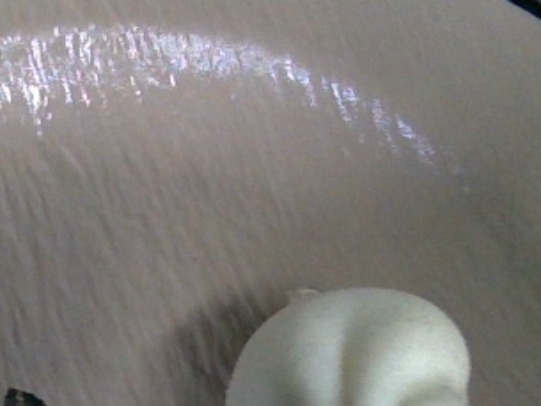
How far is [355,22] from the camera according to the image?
151mm

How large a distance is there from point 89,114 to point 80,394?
5.8 cm

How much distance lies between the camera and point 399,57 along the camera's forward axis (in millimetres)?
149

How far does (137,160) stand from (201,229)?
2.0cm

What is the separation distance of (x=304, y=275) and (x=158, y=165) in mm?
37

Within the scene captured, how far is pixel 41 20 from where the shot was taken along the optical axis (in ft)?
0.476

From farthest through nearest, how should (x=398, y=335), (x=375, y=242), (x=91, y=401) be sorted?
1. (x=375, y=242)
2. (x=91, y=401)
3. (x=398, y=335)

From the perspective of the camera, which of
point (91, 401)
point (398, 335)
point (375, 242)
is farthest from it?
point (375, 242)

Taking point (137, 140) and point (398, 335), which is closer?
point (398, 335)

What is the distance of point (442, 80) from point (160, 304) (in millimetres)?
70

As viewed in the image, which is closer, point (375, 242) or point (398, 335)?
point (398, 335)

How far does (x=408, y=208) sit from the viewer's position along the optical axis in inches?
5.62

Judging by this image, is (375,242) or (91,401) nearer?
(91,401)

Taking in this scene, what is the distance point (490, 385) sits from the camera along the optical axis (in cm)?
12.6

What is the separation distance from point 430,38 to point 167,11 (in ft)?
0.173

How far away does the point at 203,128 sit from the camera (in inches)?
5.83

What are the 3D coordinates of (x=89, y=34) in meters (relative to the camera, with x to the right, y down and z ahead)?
(-0.038, -0.035, 0.147)

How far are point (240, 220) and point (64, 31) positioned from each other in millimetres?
54

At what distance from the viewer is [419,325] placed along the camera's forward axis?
9.1 centimetres

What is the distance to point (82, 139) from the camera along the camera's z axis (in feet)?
0.473

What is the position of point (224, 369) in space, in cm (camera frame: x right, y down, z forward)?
(-0.8, 3.0, 12.6)

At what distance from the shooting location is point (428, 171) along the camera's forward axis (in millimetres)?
145

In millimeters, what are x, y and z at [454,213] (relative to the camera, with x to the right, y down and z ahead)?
(35, 2, 141)
